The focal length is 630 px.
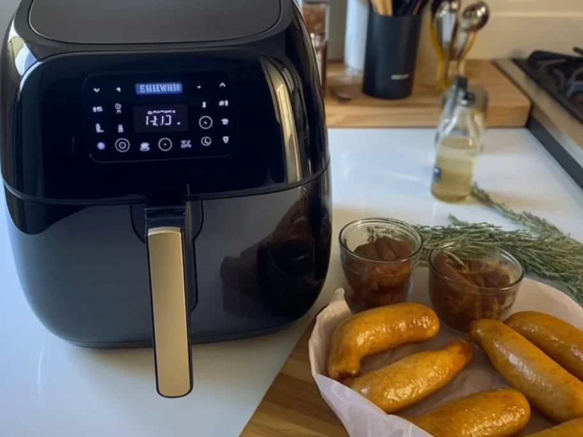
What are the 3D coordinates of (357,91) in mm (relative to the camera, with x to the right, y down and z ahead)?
(126, -241, 1194)

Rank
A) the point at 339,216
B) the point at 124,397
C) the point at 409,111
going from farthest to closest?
1. the point at 409,111
2. the point at 339,216
3. the point at 124,397

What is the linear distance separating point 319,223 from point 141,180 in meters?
0.17

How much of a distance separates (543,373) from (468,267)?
181mm

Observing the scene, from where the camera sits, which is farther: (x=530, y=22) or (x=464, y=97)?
(x=530, y=22)

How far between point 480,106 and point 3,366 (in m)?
0.83

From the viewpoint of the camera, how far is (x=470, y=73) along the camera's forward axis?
127 centimetres

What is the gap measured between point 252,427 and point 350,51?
2.84ft

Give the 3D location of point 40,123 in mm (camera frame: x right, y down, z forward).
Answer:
(-197, -75, 493)

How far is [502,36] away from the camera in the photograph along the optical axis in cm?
133

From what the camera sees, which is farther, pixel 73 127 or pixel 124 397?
pixel 124 397

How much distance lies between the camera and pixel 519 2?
131 cm

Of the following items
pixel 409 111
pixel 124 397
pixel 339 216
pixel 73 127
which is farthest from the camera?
pixel 409 111

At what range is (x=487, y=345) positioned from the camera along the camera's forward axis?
1.96 feet

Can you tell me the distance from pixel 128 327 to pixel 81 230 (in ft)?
0.38

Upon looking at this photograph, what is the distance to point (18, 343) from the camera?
639mm

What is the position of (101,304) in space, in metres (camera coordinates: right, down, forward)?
(-0.17, 0.08, 0.57)

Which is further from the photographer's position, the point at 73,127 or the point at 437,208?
the point at 437,208

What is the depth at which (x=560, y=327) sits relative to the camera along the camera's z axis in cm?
60

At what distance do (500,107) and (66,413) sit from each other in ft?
2.90

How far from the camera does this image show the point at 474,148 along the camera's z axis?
924 millimetres

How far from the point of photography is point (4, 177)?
1.73 feet

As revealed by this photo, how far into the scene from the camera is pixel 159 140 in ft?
1.67
